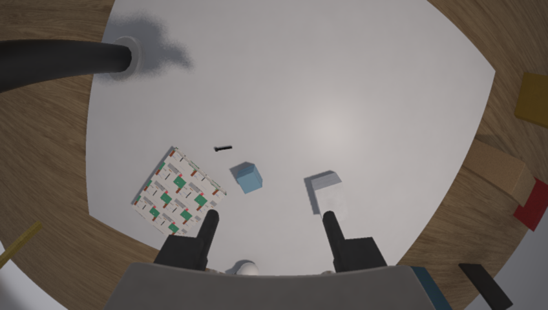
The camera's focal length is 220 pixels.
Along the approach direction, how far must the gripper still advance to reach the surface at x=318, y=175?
11.1 inches.
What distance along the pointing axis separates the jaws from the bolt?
10.8 inches.
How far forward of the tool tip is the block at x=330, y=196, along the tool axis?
9.4 inches.
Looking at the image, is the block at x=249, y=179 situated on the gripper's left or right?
Left.
